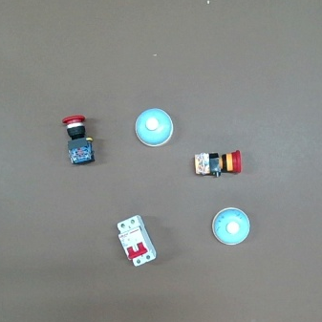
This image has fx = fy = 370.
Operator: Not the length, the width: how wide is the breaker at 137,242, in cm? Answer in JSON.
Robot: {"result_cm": 4.7}
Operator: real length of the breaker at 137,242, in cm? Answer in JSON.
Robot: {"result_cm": 7.8}
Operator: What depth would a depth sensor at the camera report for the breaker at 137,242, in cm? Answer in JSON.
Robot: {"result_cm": 58.4}
